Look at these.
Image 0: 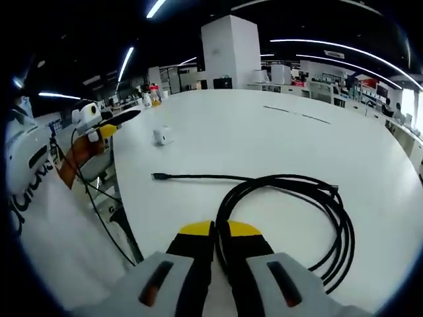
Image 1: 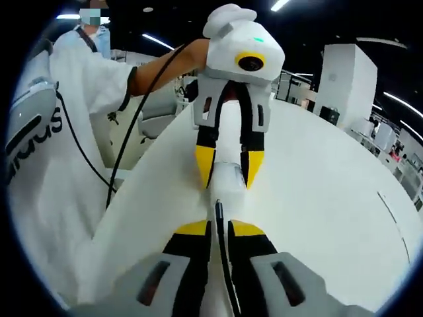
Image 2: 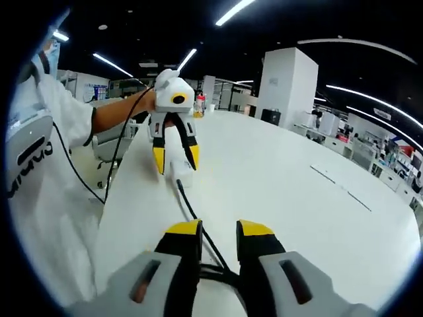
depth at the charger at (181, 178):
0.23m
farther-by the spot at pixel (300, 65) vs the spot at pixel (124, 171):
1.87m
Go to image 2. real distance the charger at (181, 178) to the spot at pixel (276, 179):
0.22m
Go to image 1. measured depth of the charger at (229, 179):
0.14m
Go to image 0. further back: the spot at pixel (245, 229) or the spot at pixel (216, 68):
the spot at pixel (216, 68)
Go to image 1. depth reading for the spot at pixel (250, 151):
0.15m
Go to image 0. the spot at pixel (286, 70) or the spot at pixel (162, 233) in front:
the spot at pixel (162, 233)
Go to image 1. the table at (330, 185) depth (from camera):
0.20m
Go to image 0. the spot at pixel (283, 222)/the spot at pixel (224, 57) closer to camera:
the spot at pixel (283, 222)
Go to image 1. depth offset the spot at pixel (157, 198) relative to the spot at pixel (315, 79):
-2.21m
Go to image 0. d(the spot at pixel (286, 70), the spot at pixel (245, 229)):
2.74m
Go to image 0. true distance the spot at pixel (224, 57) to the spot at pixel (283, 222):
3.37m
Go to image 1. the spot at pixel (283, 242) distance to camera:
0.12m
